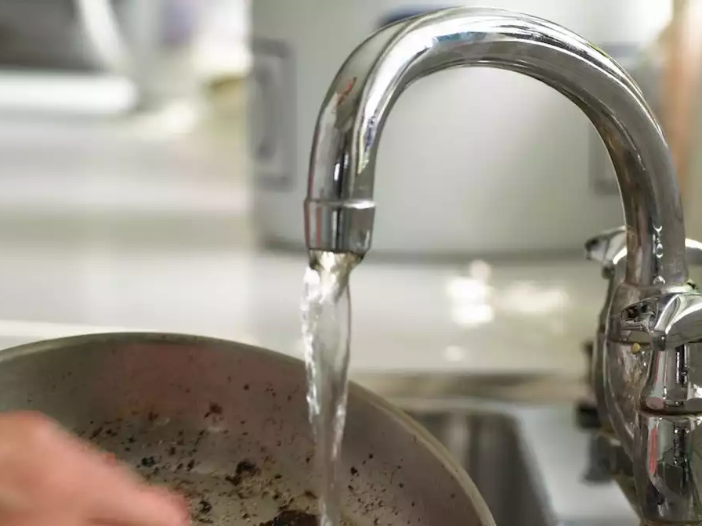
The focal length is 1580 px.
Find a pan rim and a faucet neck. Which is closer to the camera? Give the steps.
Pan rim: pixel (187, 336), depth ≈ 77.4 cm
Faucet neck: pixel (511, 53), depth ≈ 65.0 cm
Comparison: 65.0 < 77.4
Answer: faucet neck
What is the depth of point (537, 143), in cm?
107.9
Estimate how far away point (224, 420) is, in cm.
79.0
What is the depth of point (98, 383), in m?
0.789
